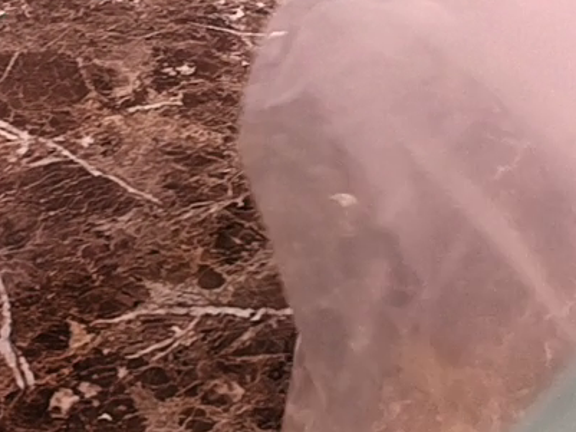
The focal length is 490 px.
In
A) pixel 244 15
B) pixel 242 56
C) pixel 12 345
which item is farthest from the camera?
pixel 244 15

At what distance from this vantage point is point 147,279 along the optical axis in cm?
26.6

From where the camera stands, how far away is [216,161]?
33.2 cm

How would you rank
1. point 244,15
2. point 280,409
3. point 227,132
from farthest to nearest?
point 244,15, point 227,132, point 280,409

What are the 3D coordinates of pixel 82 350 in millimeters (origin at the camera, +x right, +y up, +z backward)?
(-104, -68, -229)

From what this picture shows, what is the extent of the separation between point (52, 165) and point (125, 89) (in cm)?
8.5

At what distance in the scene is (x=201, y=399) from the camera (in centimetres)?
24.5

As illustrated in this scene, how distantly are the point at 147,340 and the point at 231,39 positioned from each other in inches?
10.77

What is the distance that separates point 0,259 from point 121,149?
0.347 feet

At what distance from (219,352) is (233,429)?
1.73 inches

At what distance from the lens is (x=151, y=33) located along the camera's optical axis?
36.8cm

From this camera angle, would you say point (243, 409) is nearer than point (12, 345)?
No

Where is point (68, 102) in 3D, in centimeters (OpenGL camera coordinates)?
(-14.5, 7.7, -29.9)

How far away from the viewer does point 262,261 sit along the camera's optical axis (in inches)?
12.12

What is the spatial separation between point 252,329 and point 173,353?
0.051 m

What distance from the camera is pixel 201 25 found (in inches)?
15.76

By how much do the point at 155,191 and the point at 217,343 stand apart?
0.101 m

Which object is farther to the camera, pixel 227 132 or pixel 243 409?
pixel 227 132

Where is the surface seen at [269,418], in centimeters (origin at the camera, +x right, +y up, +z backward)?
(-1.0, -11.2, -25.7)

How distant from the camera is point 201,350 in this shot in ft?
0.852

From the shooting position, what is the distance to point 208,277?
28.5 cm

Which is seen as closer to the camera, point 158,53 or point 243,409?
point 243,409

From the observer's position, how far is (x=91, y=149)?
290mm
